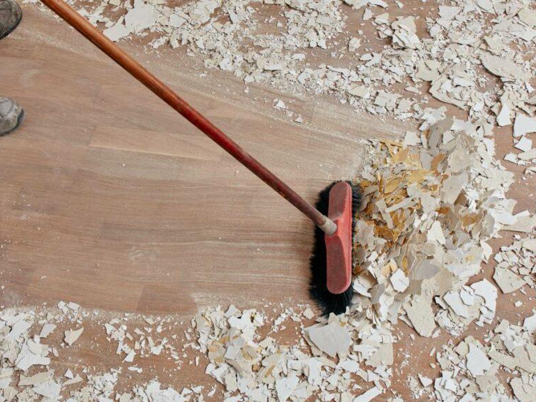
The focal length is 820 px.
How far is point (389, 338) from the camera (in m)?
1.749
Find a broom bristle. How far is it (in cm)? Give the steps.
Pixel: (322, 260)
Edge pixels: (324, 315), (336, 181)
Apparent size = sqrt((336 - 324)**2 + (315 - 181)**2) = 135 px
Real size ~ 29.8 cm
Distance from the camera = focal length * real size / apparent size = 820 * 29.8 / 135 = 181.0 cm
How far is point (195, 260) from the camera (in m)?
1.875
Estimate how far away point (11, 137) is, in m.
2.095
